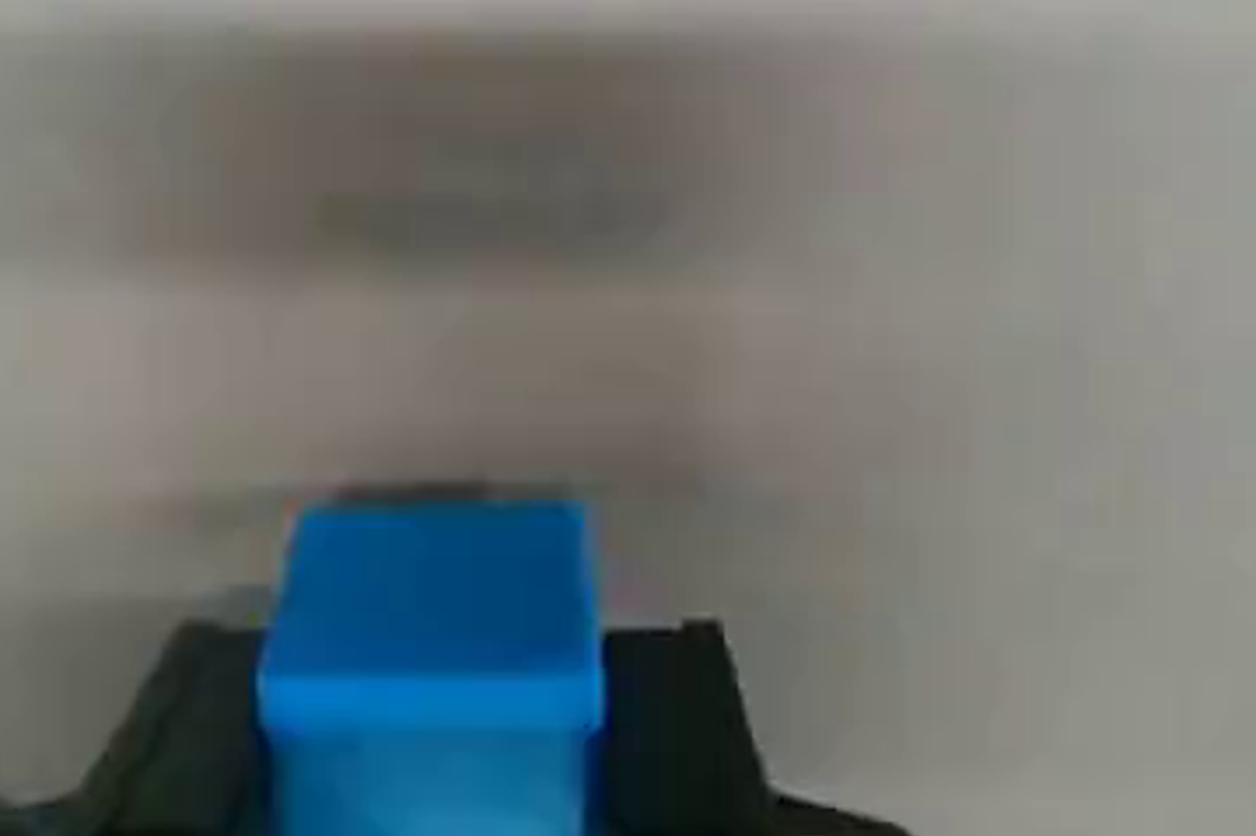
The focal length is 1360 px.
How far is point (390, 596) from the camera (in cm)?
13.9
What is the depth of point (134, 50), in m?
0.159
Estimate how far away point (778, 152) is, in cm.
16.8
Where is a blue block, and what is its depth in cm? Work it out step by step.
Pixel: (432, 683)
Opposite edges: (264, 720), (600, 720)
Size in pixels = 600 − 264 = 336 px
Physical size ≈ 3.1 cm
Depth = focal length × physical size / size in pixels = 1360 × 3.1 / 336 = 12.5 cm
